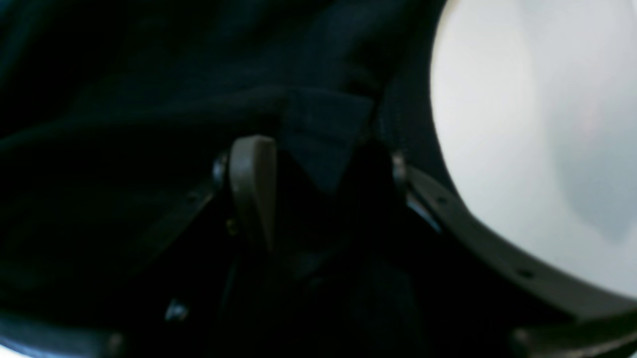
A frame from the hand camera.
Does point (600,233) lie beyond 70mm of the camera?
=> yes
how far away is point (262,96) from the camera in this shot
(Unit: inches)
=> 4.7
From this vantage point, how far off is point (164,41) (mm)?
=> 125
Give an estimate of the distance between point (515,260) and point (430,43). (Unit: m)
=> 0.106
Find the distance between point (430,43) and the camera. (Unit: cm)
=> 12.5
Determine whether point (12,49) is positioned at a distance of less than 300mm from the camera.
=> yes
